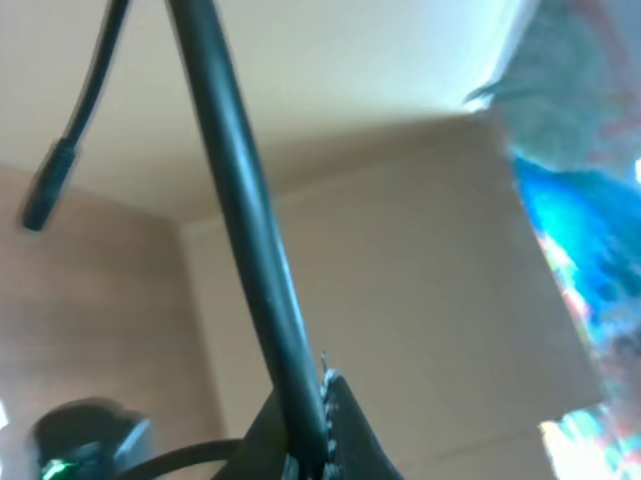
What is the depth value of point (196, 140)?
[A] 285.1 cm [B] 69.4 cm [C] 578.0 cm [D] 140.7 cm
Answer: B
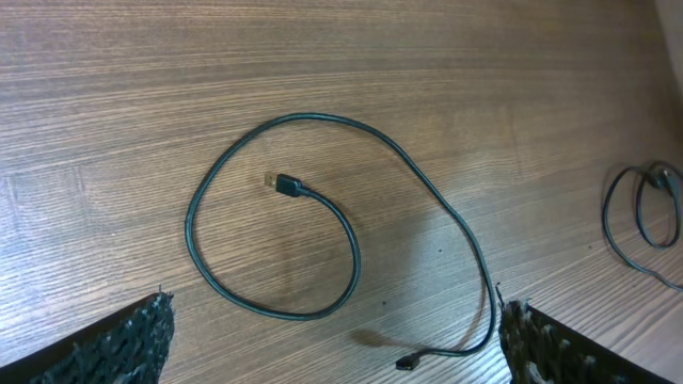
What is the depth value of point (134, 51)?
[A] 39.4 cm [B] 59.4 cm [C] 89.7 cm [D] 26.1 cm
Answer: D
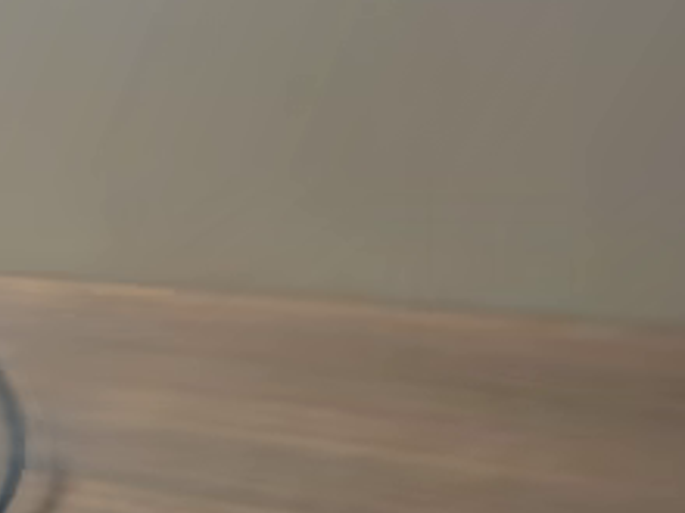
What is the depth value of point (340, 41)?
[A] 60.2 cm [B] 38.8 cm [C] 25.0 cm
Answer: A
